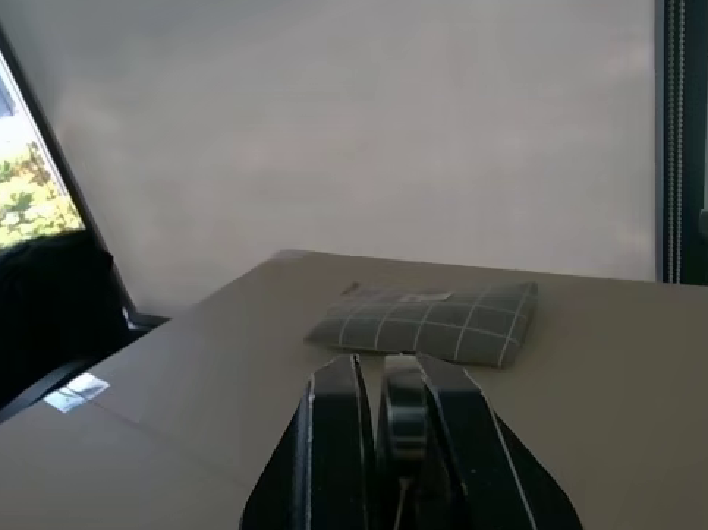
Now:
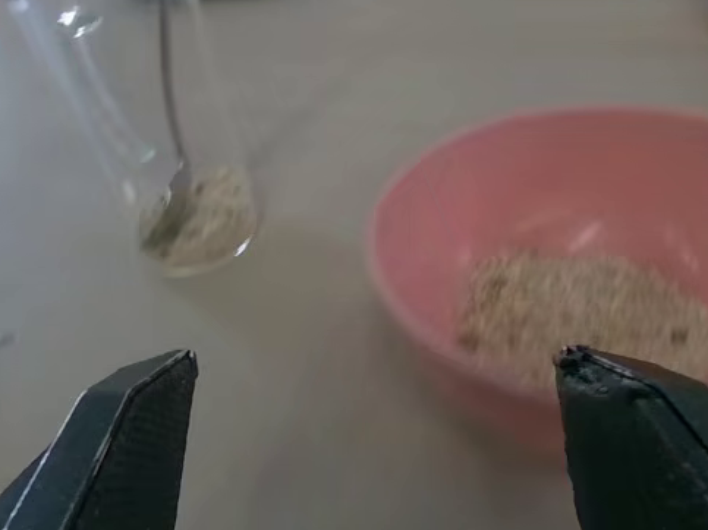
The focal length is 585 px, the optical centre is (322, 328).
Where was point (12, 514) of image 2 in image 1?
on the gripper
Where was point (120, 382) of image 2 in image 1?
on the gripper
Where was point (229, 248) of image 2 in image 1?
out of view
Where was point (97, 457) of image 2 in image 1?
on the gripper
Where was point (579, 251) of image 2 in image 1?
out of view
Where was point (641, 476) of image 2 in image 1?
on the gripper
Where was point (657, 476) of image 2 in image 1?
on the gripper
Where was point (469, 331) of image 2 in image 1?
out of view
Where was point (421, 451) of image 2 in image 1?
out of view
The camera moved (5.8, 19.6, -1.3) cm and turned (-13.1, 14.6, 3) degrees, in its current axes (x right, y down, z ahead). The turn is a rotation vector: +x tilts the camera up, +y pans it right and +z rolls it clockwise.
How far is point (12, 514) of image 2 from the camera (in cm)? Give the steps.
Match in image 1: it moves with the camera, so can't triangulate
Estimated depth ≈ 6.0 cm
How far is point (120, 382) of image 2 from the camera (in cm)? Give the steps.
Match in image 1: it moves with the camera, so can't triangulate
Estimated depth ≈ 8.0 cm
